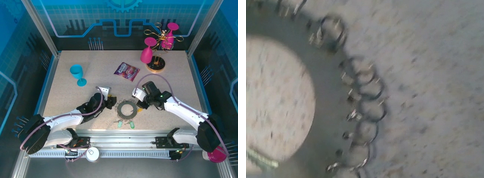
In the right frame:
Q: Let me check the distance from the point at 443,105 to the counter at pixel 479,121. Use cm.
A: Approx. 2.8 centimeters
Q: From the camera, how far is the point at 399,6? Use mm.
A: Approx. 210 millimeters
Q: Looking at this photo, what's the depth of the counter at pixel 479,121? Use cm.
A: Approx. 20.5 centimeters
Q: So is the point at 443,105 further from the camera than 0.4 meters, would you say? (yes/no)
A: No
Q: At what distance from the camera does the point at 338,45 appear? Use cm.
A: Approx. 19.7 centimeters
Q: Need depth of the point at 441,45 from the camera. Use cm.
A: Approx. 21.0 centimeters
